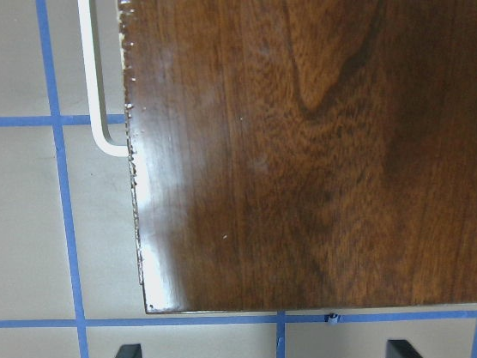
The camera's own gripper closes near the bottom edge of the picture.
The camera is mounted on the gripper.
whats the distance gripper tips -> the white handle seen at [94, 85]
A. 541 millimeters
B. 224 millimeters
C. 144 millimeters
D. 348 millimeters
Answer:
B. 224 millimeters
